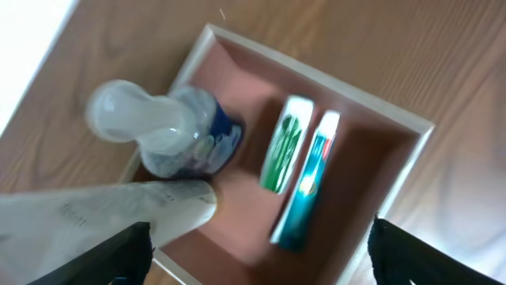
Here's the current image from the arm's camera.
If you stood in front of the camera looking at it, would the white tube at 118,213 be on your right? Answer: yes
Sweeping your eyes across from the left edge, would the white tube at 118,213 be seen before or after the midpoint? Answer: before
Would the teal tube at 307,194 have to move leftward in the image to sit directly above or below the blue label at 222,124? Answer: yes
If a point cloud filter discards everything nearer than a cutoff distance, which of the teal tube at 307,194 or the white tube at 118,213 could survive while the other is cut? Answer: the teal tube
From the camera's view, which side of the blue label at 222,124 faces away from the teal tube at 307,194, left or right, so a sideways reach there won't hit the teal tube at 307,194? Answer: left
